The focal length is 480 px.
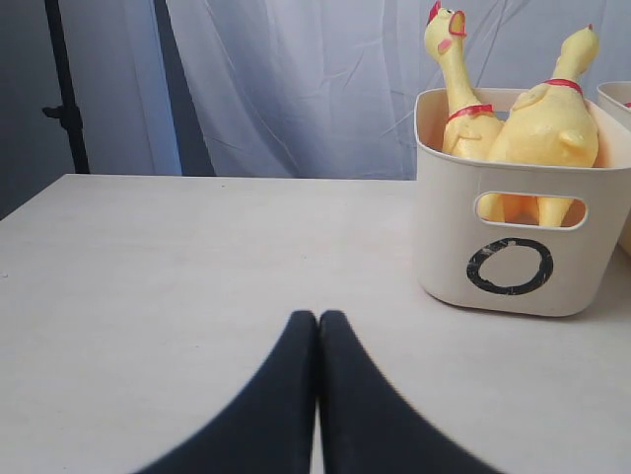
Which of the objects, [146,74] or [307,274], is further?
[146,74]

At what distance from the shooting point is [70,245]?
1.813 feet

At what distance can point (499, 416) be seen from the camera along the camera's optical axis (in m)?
0.339

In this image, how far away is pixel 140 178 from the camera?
0.716 metres

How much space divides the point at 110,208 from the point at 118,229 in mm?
64

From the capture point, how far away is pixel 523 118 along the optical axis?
0.465 m

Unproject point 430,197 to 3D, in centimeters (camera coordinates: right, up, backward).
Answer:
(9.7, 1.4, -40.5)

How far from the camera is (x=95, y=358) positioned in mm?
394

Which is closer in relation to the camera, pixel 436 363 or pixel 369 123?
pixel 436 363

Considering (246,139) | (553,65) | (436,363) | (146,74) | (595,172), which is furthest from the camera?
(146,74)

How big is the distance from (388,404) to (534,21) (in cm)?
79.6

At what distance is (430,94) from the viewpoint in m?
0.566

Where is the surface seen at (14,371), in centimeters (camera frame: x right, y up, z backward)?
(-23.4, -12.2, -38.3)

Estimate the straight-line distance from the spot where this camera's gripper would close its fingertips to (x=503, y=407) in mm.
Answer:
281

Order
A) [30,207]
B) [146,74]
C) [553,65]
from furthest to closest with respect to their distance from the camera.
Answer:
1. [146,74]
2. [553,65]
3. [30,207]

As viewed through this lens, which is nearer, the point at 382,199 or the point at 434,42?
the point at 434,42

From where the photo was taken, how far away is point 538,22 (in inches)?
28.83

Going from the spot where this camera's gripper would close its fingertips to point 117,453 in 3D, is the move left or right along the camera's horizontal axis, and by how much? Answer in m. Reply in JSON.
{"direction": "left", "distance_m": 0.129}

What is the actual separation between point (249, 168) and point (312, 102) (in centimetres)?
23.7

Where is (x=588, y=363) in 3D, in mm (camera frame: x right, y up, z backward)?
(212, -115, -380)

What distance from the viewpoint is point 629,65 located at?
2.434 ft

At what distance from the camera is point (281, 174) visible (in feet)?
3.253

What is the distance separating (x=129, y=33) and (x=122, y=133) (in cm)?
23.3

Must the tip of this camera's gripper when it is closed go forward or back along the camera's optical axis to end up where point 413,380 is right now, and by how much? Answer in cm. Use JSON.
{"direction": "forward", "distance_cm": 24.8}

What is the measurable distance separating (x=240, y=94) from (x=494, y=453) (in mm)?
746

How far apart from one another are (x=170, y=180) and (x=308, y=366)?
0.658 meters

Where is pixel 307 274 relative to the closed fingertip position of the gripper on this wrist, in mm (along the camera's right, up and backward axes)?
(-9, -28, -375)
